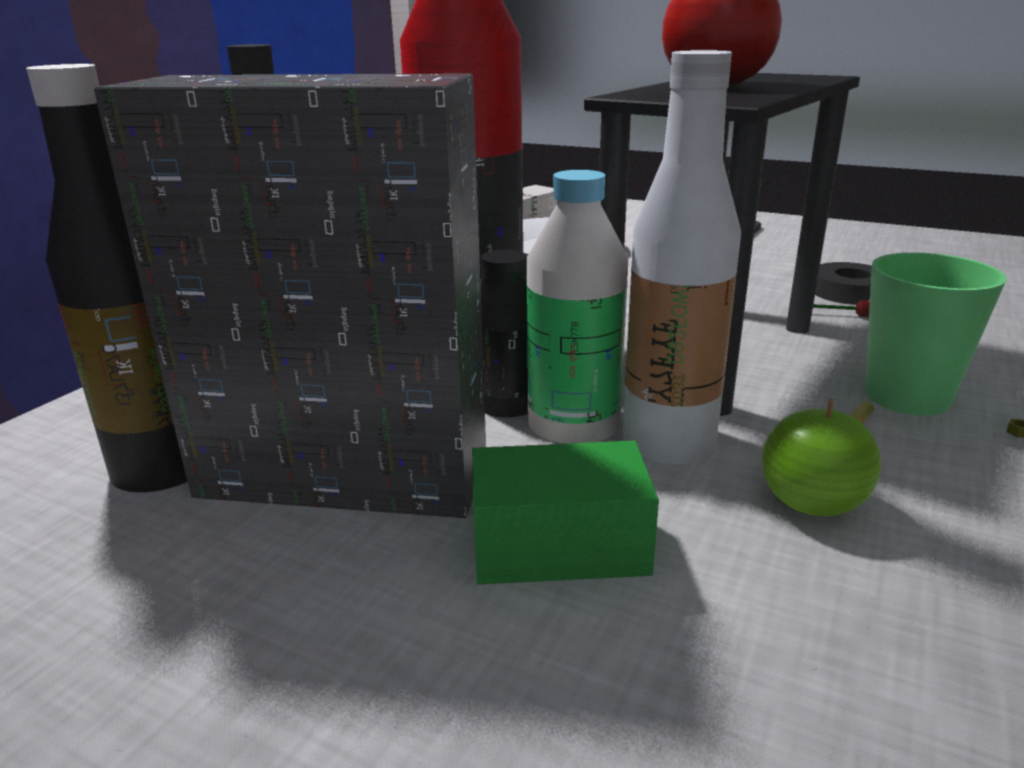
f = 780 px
The block near (563, 512) is how far from the camera, in centimeters? A rough figure will do.
Answer: Around 36 centimetres.
How much is the width of the block near (563, 512), in centimeters? A rough figure will do.
Answer: Just about 9 centimetres.
Need the cup near (925, 327)'s length. Report lengths in centimeters. A rough figure will do.
Answer: Around 11 centimetres long.
Can you see whether the box near (310, 281) or the cup near (925, 327) is farther from the camera?
Answer: The cup is further away.
distance from camera to the bottle near (576, 316), in centimeters? A rough figure will do.
Answer: Looks like 46 centimetres.
